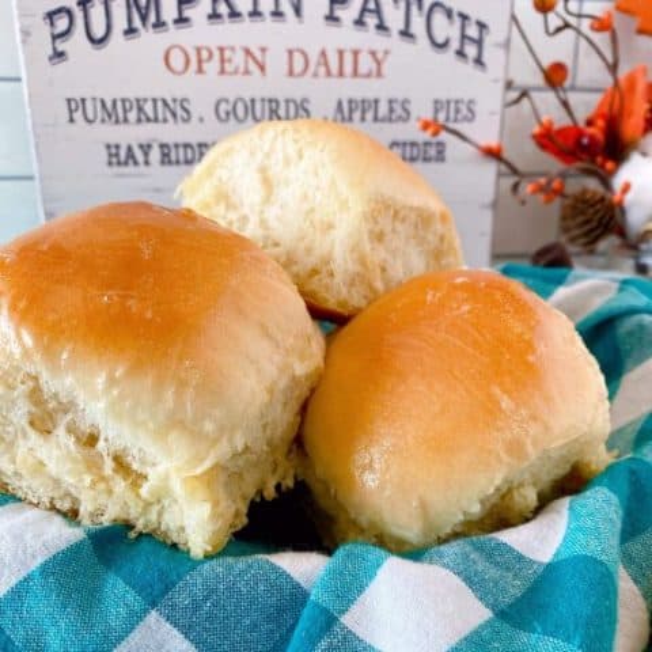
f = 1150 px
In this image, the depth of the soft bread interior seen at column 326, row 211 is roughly 32.1 cm.
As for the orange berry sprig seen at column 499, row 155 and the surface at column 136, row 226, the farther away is the orange berry sprig seen at column 499, row 155.
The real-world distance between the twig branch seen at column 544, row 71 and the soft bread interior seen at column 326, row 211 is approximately 17.5 cm.
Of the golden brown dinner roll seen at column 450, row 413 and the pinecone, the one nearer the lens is the golden brown dinner roll.
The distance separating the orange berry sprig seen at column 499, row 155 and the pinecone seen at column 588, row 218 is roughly 5.0 cm.
